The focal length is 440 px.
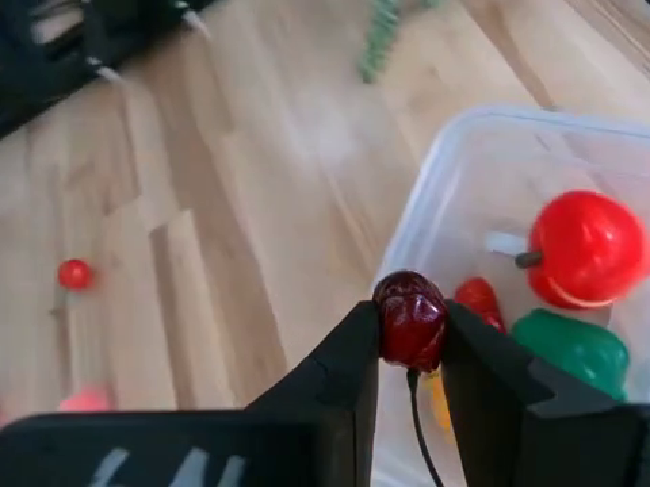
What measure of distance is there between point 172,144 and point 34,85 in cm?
20.0

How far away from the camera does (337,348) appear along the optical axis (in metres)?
0.08

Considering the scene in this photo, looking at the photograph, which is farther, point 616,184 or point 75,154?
point 75,154

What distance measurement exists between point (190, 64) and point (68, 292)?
240mm

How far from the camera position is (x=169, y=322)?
344 mm

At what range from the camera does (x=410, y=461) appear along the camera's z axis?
24.1cm

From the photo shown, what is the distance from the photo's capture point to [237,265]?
33.7cm

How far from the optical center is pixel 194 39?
460 millimetres

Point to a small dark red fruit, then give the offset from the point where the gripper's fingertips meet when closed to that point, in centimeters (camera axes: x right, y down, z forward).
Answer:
(409, 314), offset (-0.4, -0.3, -1.3)

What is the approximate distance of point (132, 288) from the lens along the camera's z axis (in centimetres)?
37.2

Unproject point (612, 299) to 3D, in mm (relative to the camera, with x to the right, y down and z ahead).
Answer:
(140, 27, 200)

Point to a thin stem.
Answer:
(415, 403)

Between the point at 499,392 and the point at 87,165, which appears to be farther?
the point at 87,165

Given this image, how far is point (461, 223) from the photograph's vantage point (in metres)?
0.28

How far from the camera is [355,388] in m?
0.06

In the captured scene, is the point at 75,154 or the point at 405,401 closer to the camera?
the point at 405,401

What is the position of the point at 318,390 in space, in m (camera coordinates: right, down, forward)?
(-0.001, 0.021, 0.064)

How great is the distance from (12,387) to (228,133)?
0.27m

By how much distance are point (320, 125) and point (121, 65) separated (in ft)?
0.87
